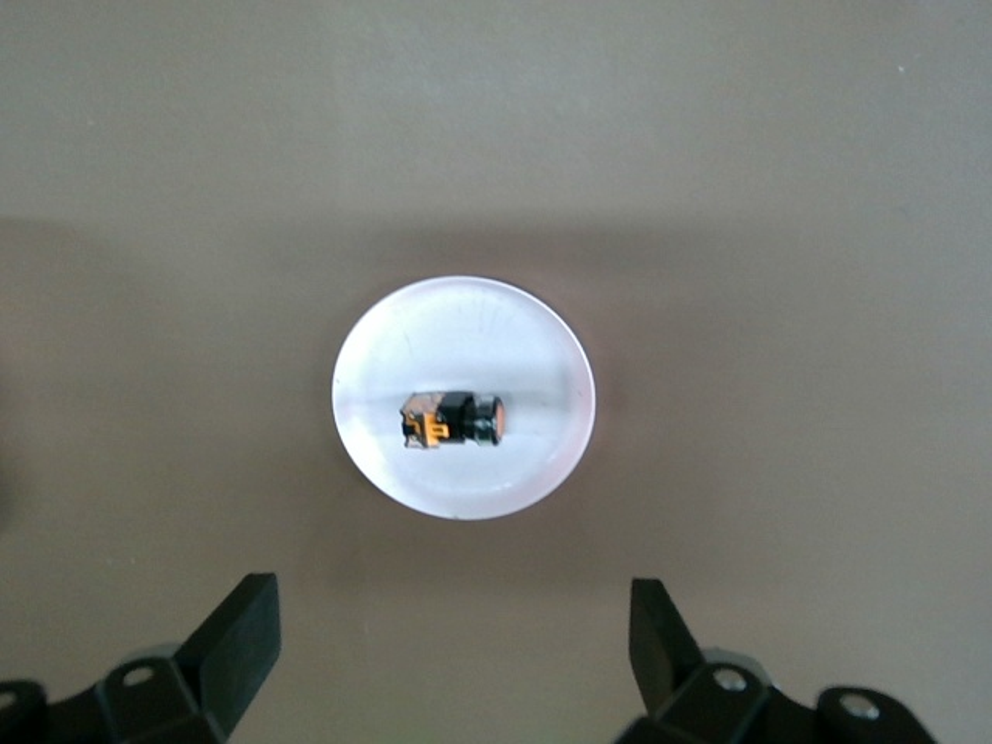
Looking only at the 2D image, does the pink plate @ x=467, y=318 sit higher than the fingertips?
yes

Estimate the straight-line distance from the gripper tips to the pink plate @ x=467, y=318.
0.275 meters

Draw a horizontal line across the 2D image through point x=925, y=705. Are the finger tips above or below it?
above

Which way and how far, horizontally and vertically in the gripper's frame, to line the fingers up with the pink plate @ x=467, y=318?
left: 0.009 meters / up: 0.069 meters

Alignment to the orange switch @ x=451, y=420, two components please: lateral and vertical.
left: 0.019 meters / up: 0.000 meters

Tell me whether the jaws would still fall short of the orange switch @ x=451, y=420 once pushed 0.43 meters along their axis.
no

